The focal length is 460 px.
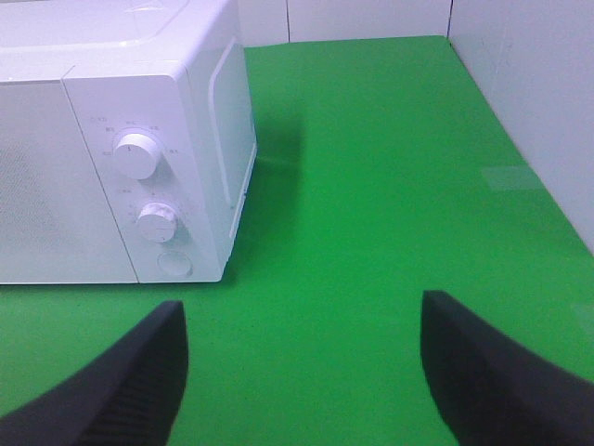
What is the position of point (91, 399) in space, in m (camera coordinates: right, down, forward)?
(-0.033, 0.030, 0.074)

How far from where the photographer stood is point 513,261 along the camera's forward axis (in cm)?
52.0

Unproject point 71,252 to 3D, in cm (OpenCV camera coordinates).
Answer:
(-23.4, 4.8, 48.4)

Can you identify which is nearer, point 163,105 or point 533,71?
point 163,105

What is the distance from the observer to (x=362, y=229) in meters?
0.577

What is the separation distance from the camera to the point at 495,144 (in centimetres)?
70.5

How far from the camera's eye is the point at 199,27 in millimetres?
451

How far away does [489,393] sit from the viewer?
0.280 ft

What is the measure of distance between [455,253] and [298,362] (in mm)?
225

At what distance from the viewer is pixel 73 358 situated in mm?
459

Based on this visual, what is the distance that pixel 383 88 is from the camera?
0.877m

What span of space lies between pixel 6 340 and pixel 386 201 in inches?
18.16

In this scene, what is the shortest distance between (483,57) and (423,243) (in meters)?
0.453

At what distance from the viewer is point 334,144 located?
0.735m

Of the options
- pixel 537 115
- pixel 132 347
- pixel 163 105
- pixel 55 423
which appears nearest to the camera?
pixel 55 423

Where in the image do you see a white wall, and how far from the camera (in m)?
(538,103), 0.635 m

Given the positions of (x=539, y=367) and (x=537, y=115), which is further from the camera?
(x=537, y=115)

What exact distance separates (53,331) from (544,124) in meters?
0.643
